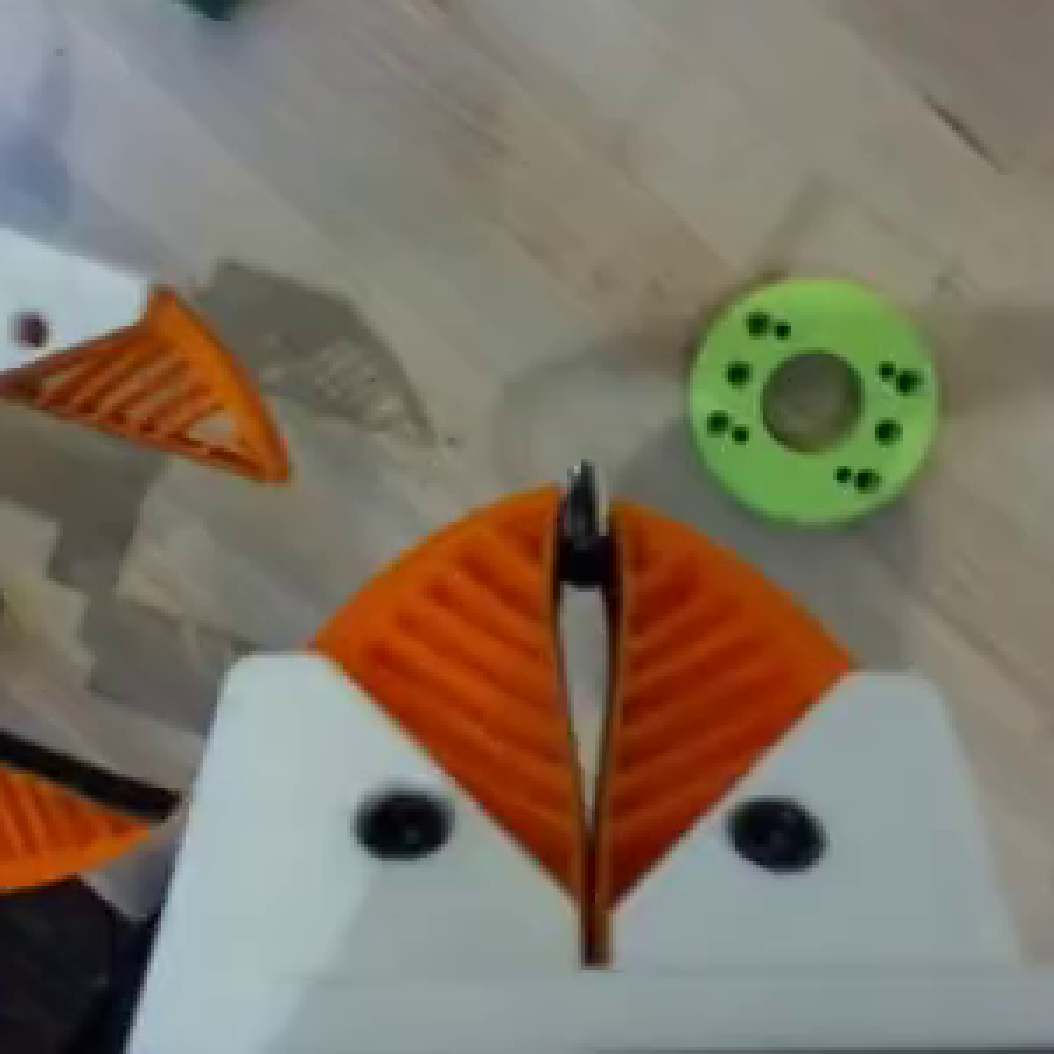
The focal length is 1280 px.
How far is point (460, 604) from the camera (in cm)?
16.2
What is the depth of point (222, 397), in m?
0.325
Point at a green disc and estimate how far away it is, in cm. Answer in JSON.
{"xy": [814, 400], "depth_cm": 47.6}
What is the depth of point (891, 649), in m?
0.491
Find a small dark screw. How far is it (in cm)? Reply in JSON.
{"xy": [775, 835], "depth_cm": 12.7}
